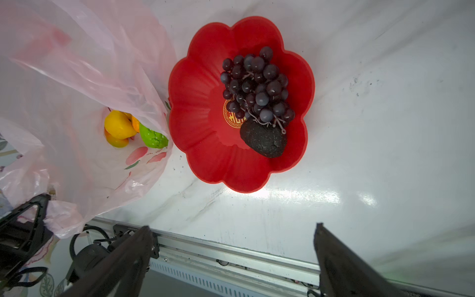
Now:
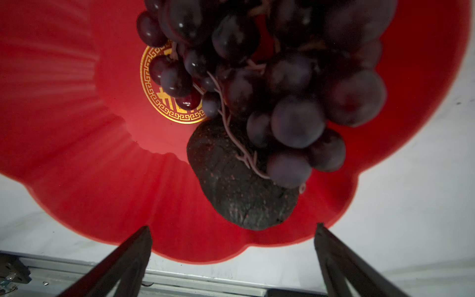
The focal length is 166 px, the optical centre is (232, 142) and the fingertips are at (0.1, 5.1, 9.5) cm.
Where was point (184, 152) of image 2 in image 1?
[239, 138]
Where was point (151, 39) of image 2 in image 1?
[227, 96]
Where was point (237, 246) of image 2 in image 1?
[266, 175]
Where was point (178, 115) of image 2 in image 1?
[237, 124]
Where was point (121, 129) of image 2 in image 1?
[215, 136]
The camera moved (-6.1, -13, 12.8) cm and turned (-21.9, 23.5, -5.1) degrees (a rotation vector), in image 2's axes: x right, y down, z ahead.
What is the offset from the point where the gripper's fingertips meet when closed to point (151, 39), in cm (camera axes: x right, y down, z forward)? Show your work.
In image 1: (227, 96)
Lens distortion: small, but non-square pixels can throw off triangulation
Depth by eye ~ 9.7 cm
Right of the camera ~ -4.7 cm
Down from the camera ~ -5.6 cm
Offset = (right, down, depth) - fingertips = (-4.7, -5.6, 9.7) - (0.1, 5.1, 9.5) = (-4.8, -10.7, 0.2) cm
Is that point where the fingertips would close? no
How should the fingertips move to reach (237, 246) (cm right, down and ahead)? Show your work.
In image 1: (266, 175)
Lens distortion: small
Without the rotation = (266, 175) rotated by (21.9, -23.5, 5.1) degrees = (196, 110)
Disparity in y = 110 - 246 = -136 px
Pixels from centre = 110 - 142 = -32 px
Depth = (focal length * move down - pixels from centre * move ahead) / disparity = (166 * (-13) - (-32) * 12.8) / (-136) = (-2158 - (-409.6)) / (-136) = -1748.4 / (-136) = 12.9 cm
Right of the camera ~ 0.4 cm
Down from the camera ~ 7.5 cm
Offset = (right, down, depth) - fingertips = (0.4, 7.5, 12.9) - (0.1, 5.1, 9.5) = (0.3, 2.4, 3.4) cm
Is that point where the fingertips would close? no
